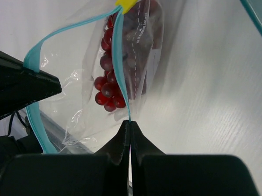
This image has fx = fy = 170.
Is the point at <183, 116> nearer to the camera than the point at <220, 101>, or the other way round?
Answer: point at <220, 101>
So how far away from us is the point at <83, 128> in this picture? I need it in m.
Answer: 0.383
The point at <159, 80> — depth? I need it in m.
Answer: 0.245
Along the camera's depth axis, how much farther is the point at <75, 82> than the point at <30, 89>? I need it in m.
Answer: 0.202
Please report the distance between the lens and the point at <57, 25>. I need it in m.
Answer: 0.345
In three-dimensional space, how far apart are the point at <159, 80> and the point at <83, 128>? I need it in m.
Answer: 0.223
